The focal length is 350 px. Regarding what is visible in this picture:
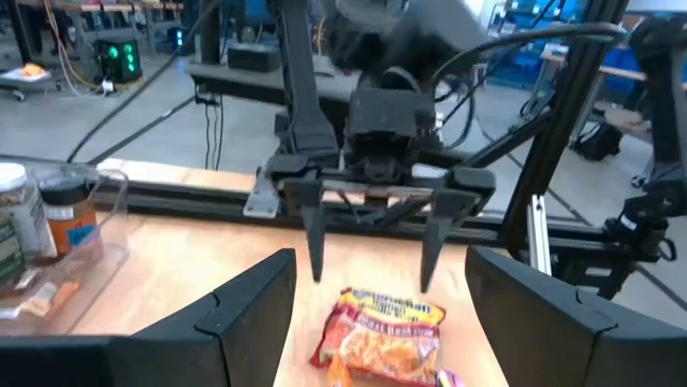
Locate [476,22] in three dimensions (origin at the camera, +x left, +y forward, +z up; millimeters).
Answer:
(-104, 277, 140)

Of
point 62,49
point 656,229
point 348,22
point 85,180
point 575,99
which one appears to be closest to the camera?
point 348,22

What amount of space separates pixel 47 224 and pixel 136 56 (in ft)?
14.563

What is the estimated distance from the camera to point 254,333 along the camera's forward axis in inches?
2.85

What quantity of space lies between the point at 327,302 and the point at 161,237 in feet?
0.849

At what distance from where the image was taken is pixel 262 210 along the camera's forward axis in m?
0.547

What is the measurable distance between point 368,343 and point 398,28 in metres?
0.285

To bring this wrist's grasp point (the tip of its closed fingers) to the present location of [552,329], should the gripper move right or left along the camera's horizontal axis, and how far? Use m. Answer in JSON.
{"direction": "right", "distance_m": 0.030}

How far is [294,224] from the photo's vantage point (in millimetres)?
549

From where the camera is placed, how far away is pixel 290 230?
1.801 feet

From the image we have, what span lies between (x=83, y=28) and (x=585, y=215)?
4.974 metres

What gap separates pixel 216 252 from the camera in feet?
1.573

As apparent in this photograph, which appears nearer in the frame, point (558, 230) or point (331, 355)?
point (331, 355)

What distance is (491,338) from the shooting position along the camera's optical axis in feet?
0.299

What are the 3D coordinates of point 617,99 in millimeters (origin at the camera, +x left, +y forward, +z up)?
(-2940, 3727, 1056)

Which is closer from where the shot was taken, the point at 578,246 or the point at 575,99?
the point at 575,99

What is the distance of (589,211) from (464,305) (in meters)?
2.820

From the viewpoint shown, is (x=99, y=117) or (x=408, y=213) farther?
(x=99, y=117)

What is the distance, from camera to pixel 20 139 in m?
2.466

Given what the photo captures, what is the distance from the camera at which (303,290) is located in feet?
1.442

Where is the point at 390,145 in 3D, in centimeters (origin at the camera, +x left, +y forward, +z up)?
(-3.4, 26.8, 3.9)

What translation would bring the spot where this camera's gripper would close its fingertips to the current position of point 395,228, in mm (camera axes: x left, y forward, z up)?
(-69, 455, -32)

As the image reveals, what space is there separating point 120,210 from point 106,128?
3.029 metres

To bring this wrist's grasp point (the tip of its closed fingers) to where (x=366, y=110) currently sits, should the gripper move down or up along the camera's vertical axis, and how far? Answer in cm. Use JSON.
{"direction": "up", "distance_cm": 7.9}

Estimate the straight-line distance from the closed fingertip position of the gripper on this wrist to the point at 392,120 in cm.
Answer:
15.0

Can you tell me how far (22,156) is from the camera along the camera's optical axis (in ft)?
7.344

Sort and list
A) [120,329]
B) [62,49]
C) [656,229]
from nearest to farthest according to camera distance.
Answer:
[120,329], [656,229], [62,49]
